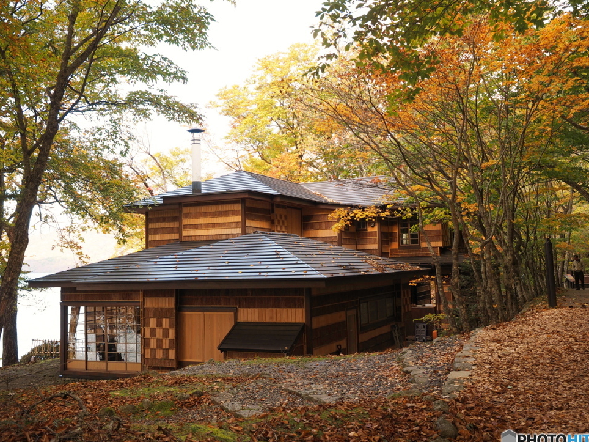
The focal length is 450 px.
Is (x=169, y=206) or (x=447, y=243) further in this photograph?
(x=447, y=243)

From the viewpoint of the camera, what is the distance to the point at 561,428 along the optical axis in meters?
4.43

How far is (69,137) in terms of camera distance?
17.6 m

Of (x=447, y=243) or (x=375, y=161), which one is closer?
(x=375, y=161)

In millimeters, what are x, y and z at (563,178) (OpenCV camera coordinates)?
(8480, -1330, 14271)

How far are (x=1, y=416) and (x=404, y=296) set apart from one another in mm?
16330

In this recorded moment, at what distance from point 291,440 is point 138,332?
1081cm

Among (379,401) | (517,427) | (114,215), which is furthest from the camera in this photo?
(114,215)

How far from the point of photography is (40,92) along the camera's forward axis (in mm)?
13878

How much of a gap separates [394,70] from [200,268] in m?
8.15

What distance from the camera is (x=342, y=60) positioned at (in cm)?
1074

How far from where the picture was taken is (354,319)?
14695 millimetres

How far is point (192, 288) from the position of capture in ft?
43.1

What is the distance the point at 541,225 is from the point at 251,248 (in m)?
9.72

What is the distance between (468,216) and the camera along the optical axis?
13.2 meters

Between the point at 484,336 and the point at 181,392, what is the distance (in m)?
6.02

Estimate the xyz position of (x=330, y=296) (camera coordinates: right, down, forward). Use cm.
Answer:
(106, 220, 1320)

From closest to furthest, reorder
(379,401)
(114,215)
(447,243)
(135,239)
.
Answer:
(379,401) → (114,215) → (447,243) → (135,239)

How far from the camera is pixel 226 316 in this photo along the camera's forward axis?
12.8 metres

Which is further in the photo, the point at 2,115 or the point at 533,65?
the point at 2,115

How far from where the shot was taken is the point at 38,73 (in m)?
13.1

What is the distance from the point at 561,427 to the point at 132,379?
680 centimetres

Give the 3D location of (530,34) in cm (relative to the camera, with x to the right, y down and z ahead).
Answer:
(614, -484, 1177)
